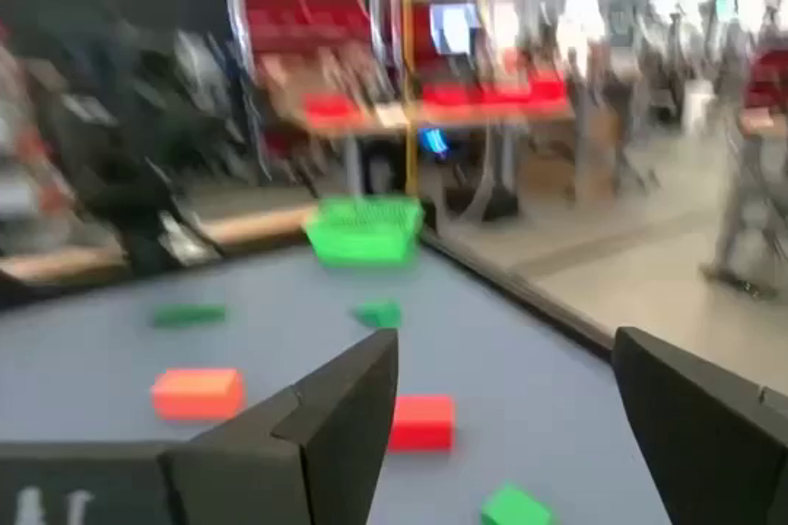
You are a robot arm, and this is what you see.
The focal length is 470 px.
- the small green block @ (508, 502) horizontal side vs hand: Right
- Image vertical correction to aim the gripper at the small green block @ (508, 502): Down
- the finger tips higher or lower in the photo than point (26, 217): Lower
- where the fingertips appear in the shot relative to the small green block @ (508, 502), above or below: Above
